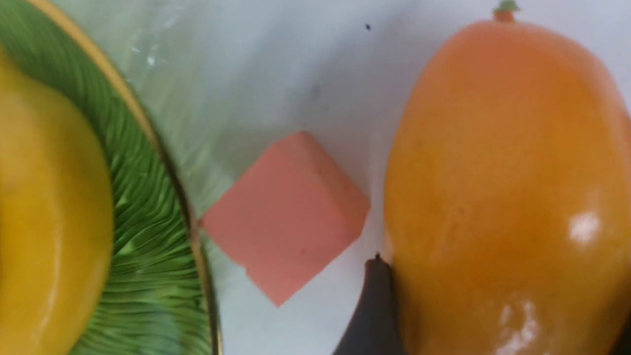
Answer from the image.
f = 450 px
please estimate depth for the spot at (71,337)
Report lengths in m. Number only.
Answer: 0.17
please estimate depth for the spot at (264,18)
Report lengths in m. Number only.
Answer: 0.15
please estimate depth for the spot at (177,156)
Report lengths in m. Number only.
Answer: 0.17
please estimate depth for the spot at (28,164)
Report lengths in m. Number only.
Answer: 0.14
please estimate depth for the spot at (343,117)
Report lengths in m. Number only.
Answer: 0.15
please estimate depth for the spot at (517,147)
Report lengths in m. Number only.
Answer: 0.09
